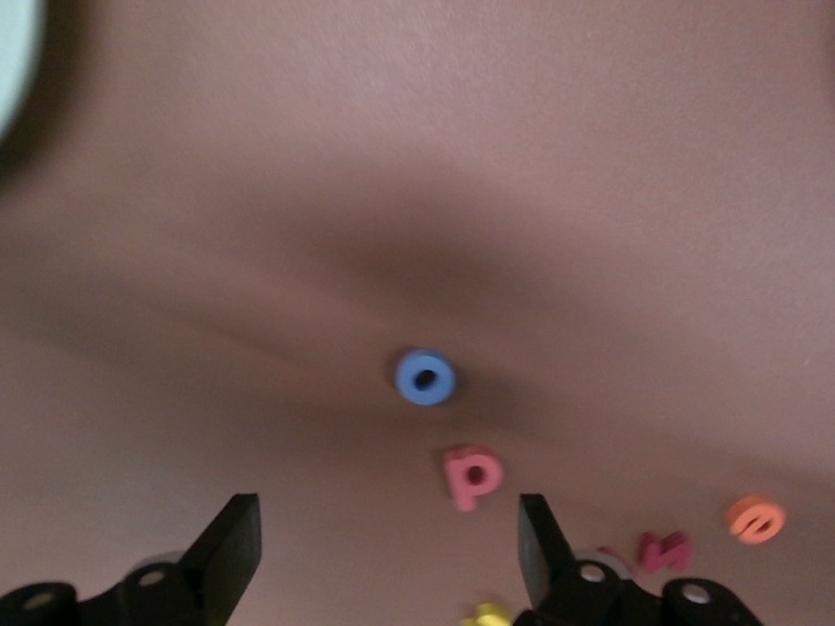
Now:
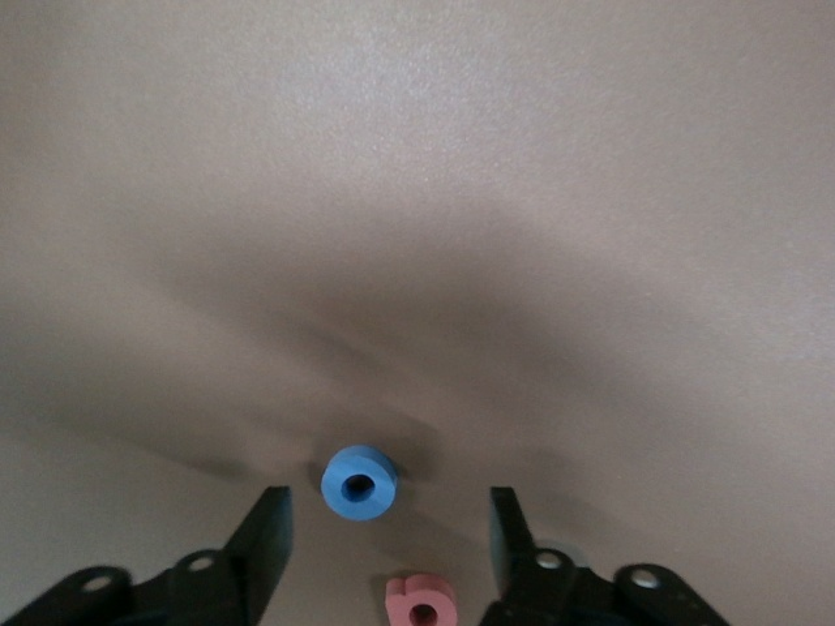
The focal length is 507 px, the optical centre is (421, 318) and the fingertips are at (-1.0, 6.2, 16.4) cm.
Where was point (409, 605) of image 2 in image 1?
[464, 467]
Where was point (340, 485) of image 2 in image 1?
[411, 378]
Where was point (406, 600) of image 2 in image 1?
[462, 463]
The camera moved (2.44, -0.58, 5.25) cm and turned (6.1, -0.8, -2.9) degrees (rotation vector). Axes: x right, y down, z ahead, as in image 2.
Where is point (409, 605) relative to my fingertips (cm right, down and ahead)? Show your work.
In image 1: (464, 467)
Lens distortion: small
Corrected for the turn = (464, 467) rotated by (-6.1, 0.8, 2.9) degrees = (464, 530)
Disparity in y = 530 - 605 = -75 px
Pixels from centre = 530 - 318 = 212 px
Depth = (focal length * move down - pixels from centre * move ahead) / disparity = (507 * (-0.58) - 212 * 5.25) / (-75) = (-294.06 - 1113) / (-75) = -1407.06 / (-75) = 18.8 cm
Right of the camera = (x - centre x) * depth / focal length = (409 - 421) * 18.8 / 507 = -0.4 cm
Down from the camera = (y - centre y) * depth / focal length = (605 - 318) * 18.8 / 507 = 10.6 cm
From the fingertips = (right, down, depth) - fingertips = (-0.4, 10.6, 18.8) - (-1.0, 6.2, 16.4) = (0.6, 4.4, 2.4) cm
Would closing now pinch that exact spot? no
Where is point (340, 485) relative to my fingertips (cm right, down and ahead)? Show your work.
In image 1: (411, 378)
Lens distortion: small
Corrected for the turn = (411, 378) rotated by (-6.1, 0.8, 2.9) degrees = (414, 433)
Disparity in x = 414 - 340 = 74 px
Pixels from centre = 414 - 421 = -7 px
Depth = (focal length * move right - pixels from centre * move ahead) / disparity = (507 * 2.44 - (-7) * 5.25) / 74 = (1237.08 - (-36.75)) / 74 = 1273.83 / 74 = 17.2 cm
Right of the camera = (x - centre x) * depth / focal length = (340 - 421) * 17.2 / 507 = -2.7 cm
Down from the camera = (y - centre y) * depth / focal length = (485 - 318) * 17.2 / 507 = 5.7 cm
From the fingertips = (right, down, depth) - fingertips = (-2.7, 5.7, 17.2) - (-1.0, 6.2, 16.4) = (-1.7, -0.5, 0.8) cm
Would closing now pinch that exact spot? maybe
